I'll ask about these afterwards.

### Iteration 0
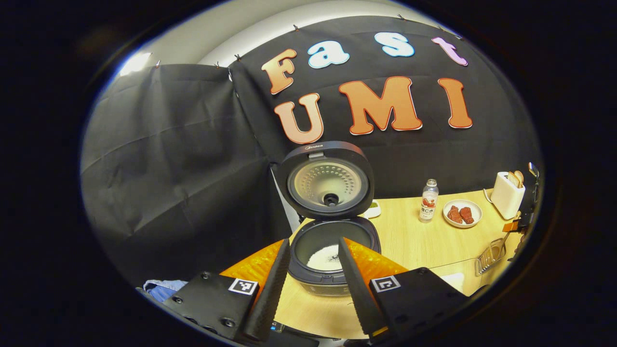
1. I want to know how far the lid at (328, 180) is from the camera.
38.1 cm.

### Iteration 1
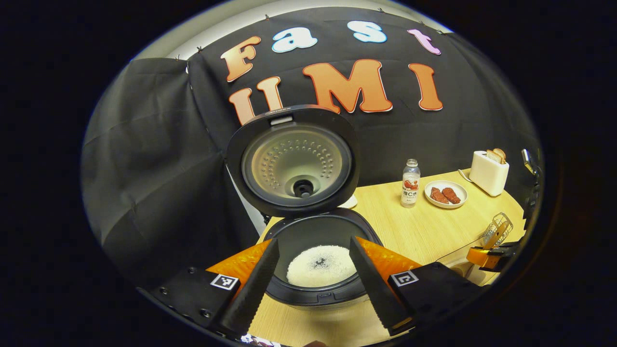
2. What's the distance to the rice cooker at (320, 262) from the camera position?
30.8 cm.
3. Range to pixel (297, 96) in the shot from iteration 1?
60.0 cm.

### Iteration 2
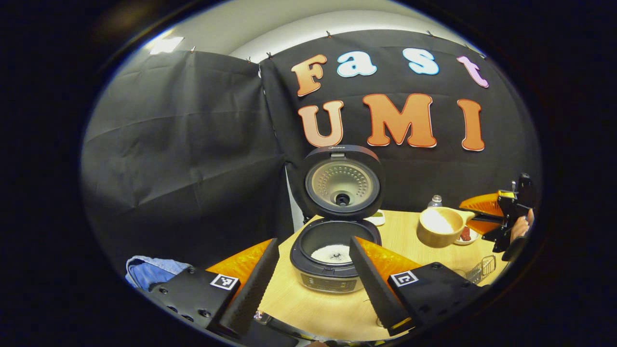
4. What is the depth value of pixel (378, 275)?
7.2 cm.
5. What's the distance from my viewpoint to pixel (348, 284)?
25.6 cm.
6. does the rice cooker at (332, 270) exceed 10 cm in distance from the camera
Yes.
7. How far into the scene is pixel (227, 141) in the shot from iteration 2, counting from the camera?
74.5 cm.
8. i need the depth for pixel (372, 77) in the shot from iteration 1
47.8 cm.
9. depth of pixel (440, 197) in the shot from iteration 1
44.7 cm.
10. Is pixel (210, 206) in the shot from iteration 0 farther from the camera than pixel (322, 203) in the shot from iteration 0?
Yes.
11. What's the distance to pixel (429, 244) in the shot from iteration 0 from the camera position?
36.2 cm.
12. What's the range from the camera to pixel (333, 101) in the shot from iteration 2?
77.0 cm.
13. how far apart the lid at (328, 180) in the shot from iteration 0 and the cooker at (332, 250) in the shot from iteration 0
25.7 cm.
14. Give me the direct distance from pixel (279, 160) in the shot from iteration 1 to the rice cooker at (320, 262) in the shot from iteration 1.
27.6 cm.
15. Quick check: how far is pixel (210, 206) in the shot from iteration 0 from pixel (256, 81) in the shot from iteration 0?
96.2 cm.
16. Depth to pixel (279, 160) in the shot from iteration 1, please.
26.8 cm.
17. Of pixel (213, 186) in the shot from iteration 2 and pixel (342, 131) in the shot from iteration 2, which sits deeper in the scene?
Pixel (342, 131) in the shot from iteration 2.
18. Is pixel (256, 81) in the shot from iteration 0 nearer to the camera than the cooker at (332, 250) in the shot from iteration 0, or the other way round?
The cooker at (332, 250) in the shot from iteration 0.
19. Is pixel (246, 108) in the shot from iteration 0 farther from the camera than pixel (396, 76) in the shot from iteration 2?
Yes.
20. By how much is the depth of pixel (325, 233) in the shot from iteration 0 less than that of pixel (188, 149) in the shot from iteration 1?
17.5 cm.
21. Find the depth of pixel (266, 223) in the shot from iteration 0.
101.2 cm.
